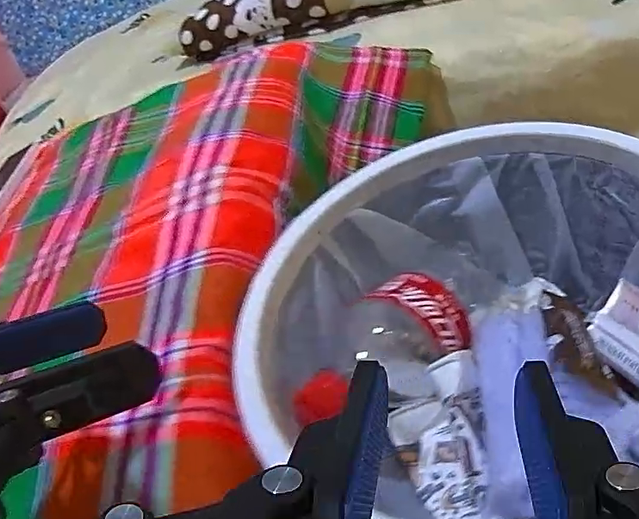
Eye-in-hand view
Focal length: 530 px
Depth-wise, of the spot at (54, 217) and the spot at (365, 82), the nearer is the spot at (54, 217).
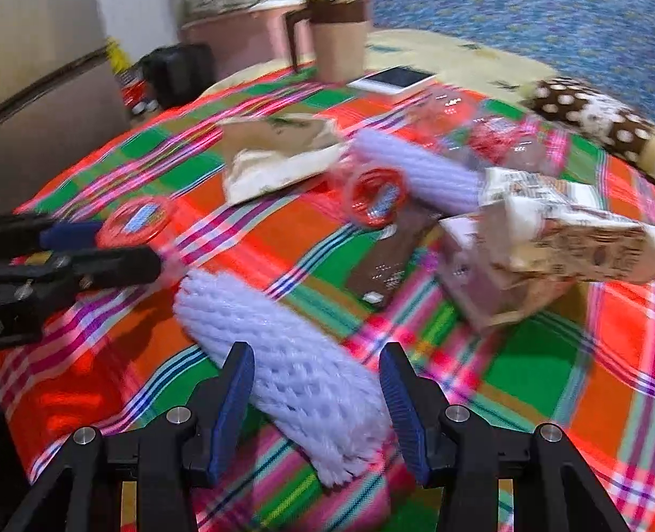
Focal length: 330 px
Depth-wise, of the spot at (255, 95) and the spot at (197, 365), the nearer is the spot at (197, 365).
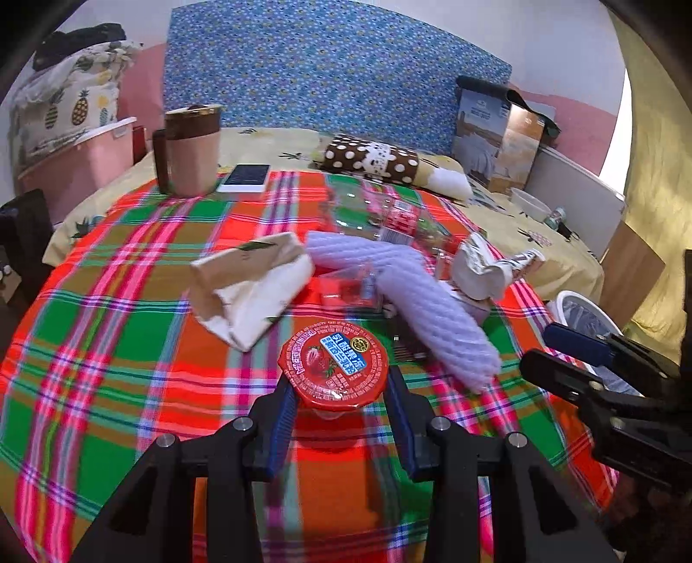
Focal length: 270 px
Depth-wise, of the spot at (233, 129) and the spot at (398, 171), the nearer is the spot at (398, 171).
